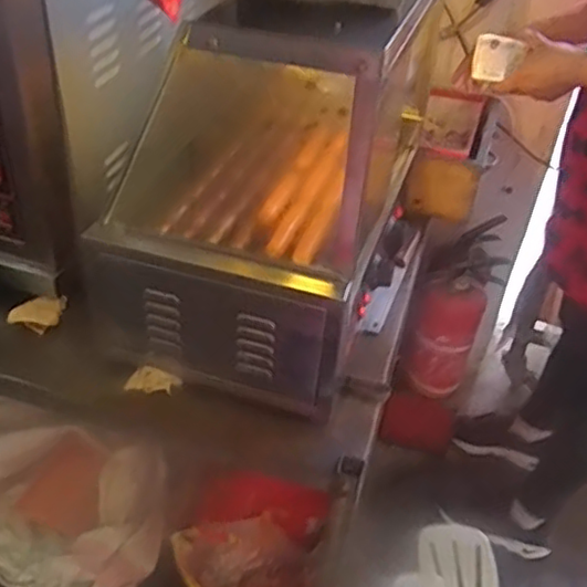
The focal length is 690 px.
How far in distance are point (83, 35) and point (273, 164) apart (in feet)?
1.109

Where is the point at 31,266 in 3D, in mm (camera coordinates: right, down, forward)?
(-390, -39, 1013)

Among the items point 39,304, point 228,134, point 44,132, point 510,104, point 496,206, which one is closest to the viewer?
point 44,132

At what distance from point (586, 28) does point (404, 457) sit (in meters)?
1.089

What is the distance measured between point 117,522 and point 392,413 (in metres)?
0.711

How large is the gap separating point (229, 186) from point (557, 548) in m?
1.181

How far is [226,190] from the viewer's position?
1008 millimetres

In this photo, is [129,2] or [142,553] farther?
[142,553]

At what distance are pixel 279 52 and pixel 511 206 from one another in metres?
1.111

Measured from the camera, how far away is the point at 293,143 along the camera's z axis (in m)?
1.162

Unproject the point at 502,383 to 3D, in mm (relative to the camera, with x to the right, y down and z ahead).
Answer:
(586, 251, 1976)

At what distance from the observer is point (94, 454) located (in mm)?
1381

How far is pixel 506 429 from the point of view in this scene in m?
1.748

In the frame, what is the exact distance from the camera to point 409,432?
5.420ft

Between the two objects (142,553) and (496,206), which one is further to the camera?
(496,206)

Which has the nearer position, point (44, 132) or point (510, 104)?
point (44, 132)

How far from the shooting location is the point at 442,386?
1635 mm

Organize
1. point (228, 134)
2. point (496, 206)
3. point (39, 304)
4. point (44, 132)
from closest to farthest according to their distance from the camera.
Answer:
point (44, 132) → point (39, 304) → point (228, 134) → point (496, 206)

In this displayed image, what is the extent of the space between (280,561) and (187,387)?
1.458 ft

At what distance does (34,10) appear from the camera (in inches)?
32.86

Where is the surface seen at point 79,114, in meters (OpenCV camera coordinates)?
(-0.305, -0.254, 0.967)

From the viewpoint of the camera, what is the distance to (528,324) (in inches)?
74.71

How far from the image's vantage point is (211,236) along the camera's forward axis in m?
0.910
